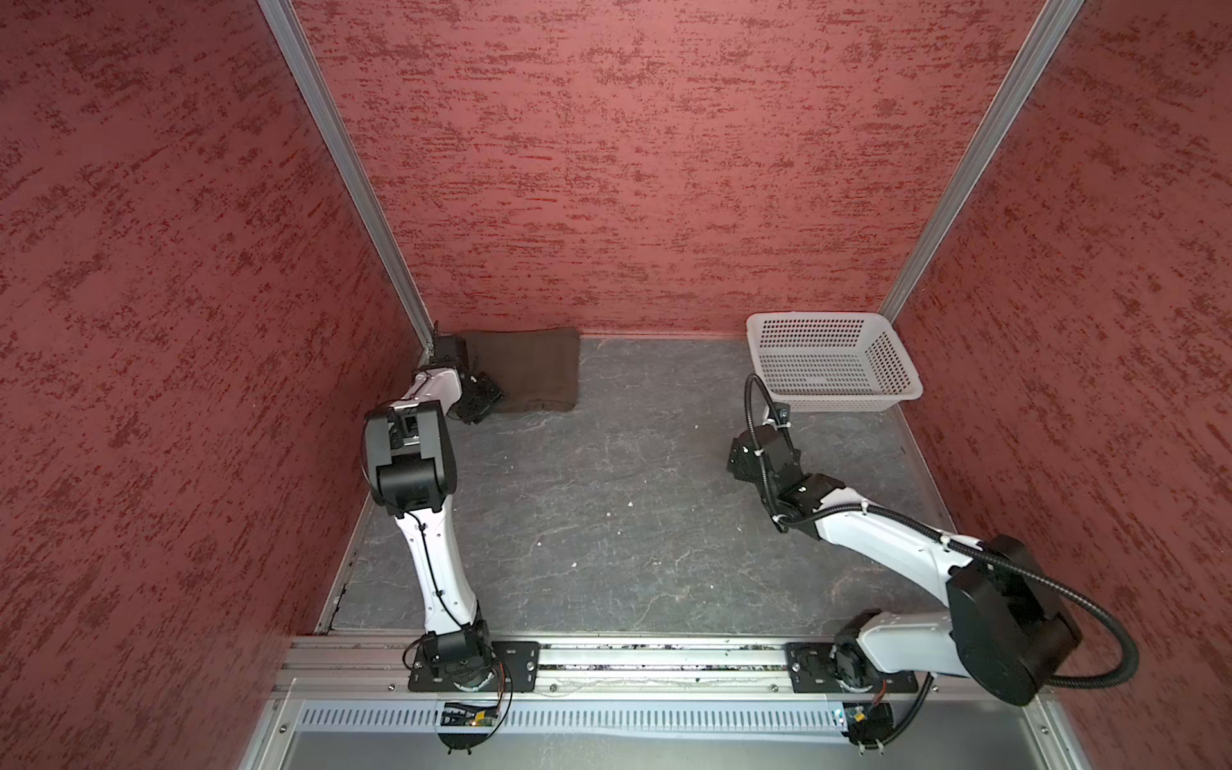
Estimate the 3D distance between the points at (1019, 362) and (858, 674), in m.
0.591
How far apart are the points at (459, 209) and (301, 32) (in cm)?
35.2
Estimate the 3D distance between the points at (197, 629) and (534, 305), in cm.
84.9
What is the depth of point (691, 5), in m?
0.713
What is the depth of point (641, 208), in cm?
98.0
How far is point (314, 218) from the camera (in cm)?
82.6
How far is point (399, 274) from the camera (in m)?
1.091
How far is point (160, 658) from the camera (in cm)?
55.8
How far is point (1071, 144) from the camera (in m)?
0.721
